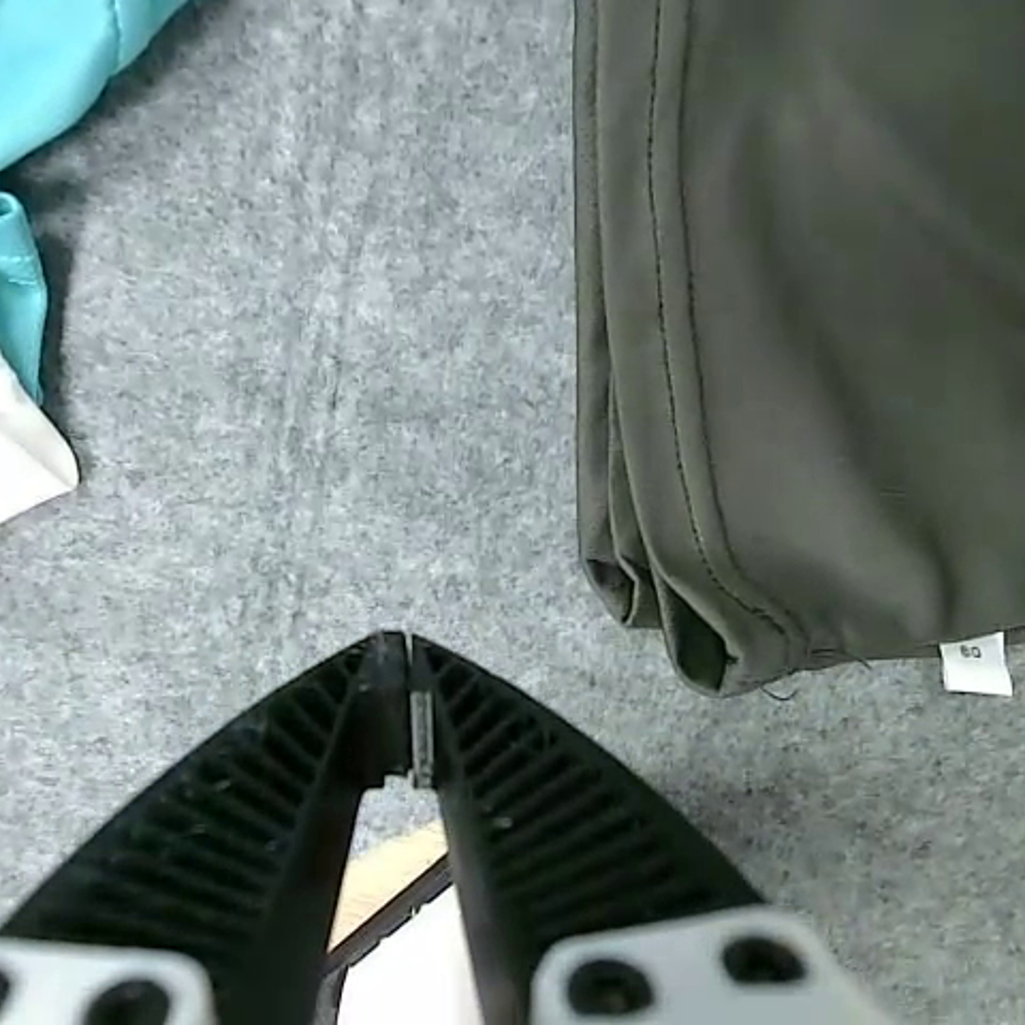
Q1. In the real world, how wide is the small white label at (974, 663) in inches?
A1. 0.5 inches

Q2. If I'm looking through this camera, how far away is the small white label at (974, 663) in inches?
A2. 9.0 inches

